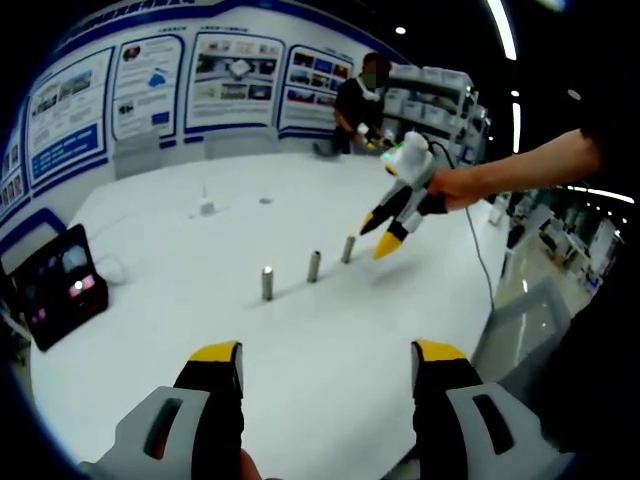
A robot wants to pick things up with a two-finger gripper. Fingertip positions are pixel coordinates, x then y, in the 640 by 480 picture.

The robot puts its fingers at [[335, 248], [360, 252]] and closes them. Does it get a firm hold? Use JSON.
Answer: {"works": true}

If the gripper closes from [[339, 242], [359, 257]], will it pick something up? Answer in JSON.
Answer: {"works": true}

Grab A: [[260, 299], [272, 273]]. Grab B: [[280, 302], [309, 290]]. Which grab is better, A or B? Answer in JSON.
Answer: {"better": "A", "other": "misses"}

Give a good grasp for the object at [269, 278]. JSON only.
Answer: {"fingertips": [[256, 289], [278, 282]]}

